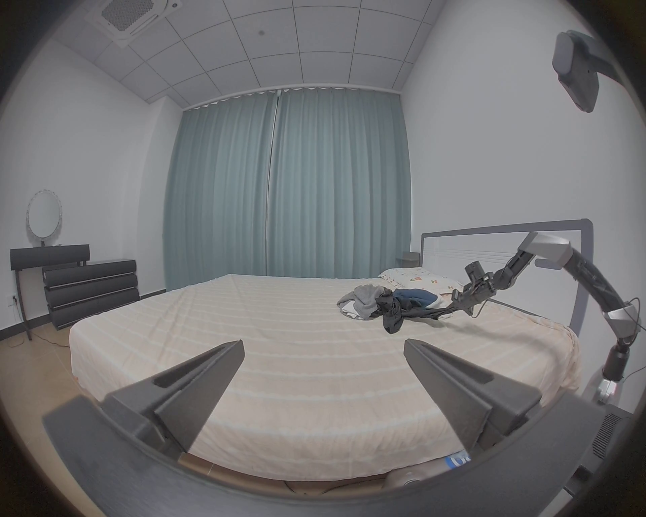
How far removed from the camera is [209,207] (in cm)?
191.4

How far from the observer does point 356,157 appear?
1.863 metres

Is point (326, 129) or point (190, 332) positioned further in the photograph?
point (326, 129)

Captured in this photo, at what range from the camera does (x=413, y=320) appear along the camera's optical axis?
670mm

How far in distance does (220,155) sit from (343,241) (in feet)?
6.307

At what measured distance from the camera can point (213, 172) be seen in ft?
6.176

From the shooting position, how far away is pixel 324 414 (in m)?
0.262

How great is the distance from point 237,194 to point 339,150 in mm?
1329

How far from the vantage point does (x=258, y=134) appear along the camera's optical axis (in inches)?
72.55

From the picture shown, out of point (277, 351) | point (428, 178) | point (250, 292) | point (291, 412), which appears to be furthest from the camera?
point (428, 178)

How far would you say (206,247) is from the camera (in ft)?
6.401

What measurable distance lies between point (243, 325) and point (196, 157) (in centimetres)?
250.9

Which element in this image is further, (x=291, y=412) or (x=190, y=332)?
(x=190, y=332)

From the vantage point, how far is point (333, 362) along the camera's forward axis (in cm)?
43.4

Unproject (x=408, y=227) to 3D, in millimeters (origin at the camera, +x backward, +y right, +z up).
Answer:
(-1932, 1030, 369)

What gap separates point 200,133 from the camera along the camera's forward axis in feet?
6.030

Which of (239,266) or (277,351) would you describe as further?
(239,266)

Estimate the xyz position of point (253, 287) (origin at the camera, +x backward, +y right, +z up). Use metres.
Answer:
(-1.195, -0.485, -0.212)

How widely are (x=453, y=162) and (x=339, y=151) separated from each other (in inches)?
49.14

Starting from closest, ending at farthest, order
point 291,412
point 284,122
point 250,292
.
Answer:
1. point 291,412
2. point 250,292
3. point 284,122

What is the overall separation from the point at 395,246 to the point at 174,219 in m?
2.920

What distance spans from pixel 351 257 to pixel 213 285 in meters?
1.401

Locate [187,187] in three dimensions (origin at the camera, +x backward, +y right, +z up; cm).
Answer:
(-189.9, -181.4, 94.6)
